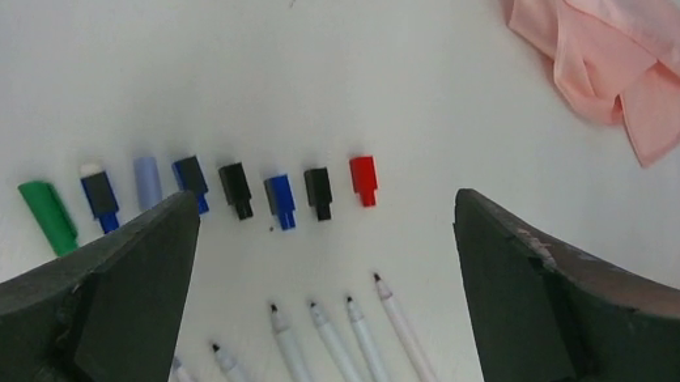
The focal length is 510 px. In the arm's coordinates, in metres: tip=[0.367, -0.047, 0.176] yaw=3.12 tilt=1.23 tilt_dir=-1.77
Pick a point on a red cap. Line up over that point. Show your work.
Red cap: pixel (364, 172)
Going straight down, the gripper lands at: (200, 248)
Gap right in the picture ≈ 0.102 m
Gap up in the picture ≈ 0.051 m
Picture right, in the arm's axes = (cos(yaw), sin(yaw)) = (cos(3.12), sin(3.12)) = (-1.000, 0.022)
Picture up, in the arm's axes = (-sin(yaw), cos(yaw)) = (-0.022, -1.000)
Move = gap right × picture right + gap up × picture up = 0.102 × (-1.000, 0.022) + 0.051 × (-0.022, -1.000) = (-0.103, -0.049) m
New position = tip + move = (0.367, -0.047) + (-0.103, -0.049) = (0.264, -0.096) m
Distance to move = √((-0.103)² + (-0.049)²) = 0.114 m
Already lined up (within 0.02 m)? 0.114 ≥ 0.02, so no
